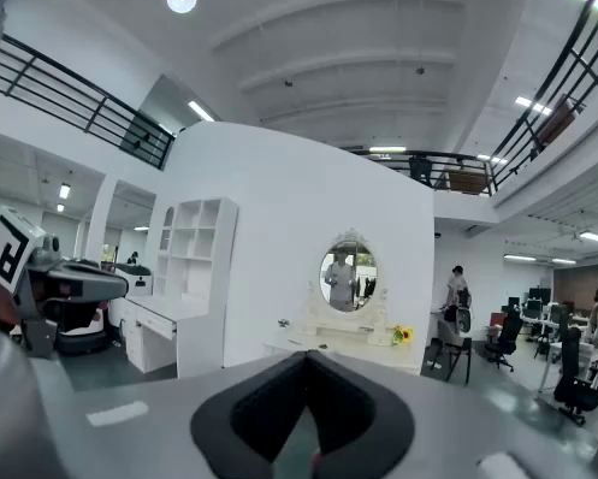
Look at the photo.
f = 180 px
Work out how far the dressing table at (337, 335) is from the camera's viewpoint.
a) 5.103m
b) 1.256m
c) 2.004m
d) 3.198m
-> b) 1.256m
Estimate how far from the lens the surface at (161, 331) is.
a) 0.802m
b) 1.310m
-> b) 1.310m
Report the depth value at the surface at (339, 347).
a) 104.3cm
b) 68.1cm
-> a) 104.3cm
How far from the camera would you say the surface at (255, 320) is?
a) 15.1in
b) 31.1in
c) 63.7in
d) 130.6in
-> c) 63.7in
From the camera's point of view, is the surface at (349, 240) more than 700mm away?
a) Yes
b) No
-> a) Yes
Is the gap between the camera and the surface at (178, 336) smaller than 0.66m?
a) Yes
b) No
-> b) No
